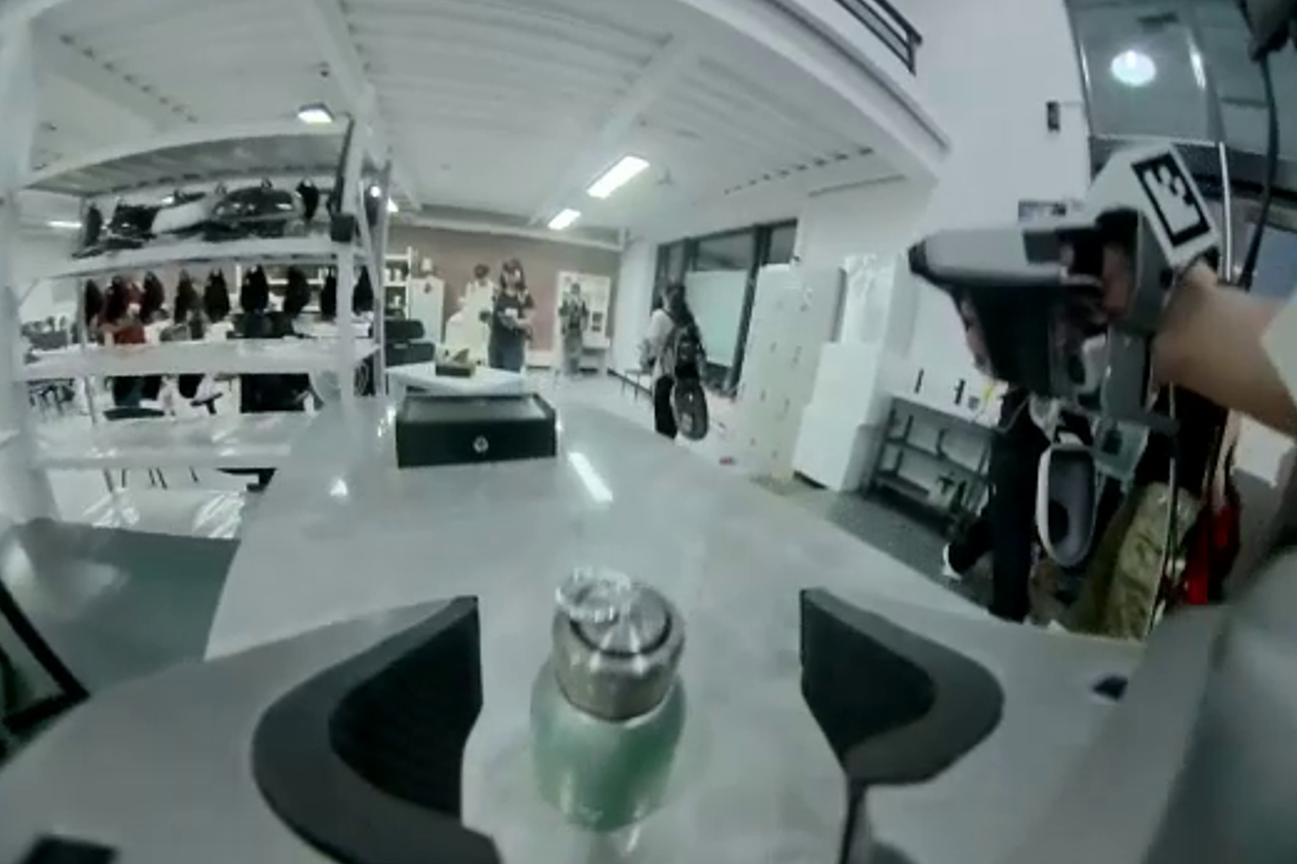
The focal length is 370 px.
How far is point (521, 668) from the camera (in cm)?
23.0
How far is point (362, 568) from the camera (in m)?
0.289
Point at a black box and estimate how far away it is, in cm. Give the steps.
Location: (436, 427)
Opposite edges: (397, 432), (553, 423)
Size in the image = √((553 − 397)² + (432 − 423)²) = 156 px
True size ≈ 23.4 cm
Distance = focal length × true size / size in the image = 370 × 23.4 / 156 = 55.5 cm
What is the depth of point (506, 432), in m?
0.555
